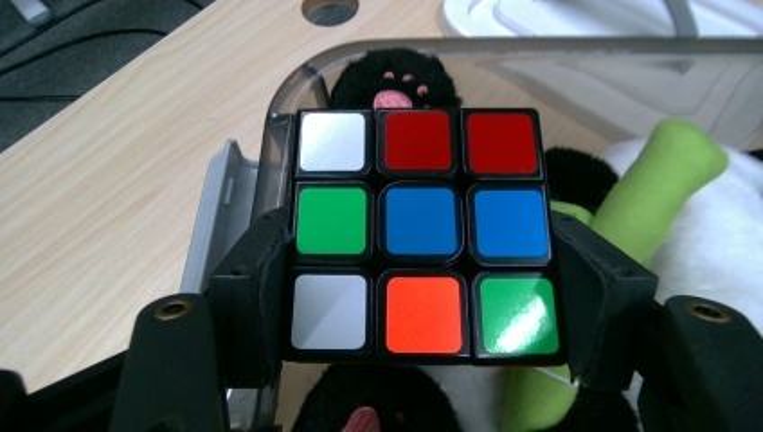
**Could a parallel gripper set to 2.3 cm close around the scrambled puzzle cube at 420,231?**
nope

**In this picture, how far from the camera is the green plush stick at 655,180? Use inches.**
around 4.3 in

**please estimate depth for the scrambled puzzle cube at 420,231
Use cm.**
around 8.8 cm

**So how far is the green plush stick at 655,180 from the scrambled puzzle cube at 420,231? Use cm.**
around 7.2 cm

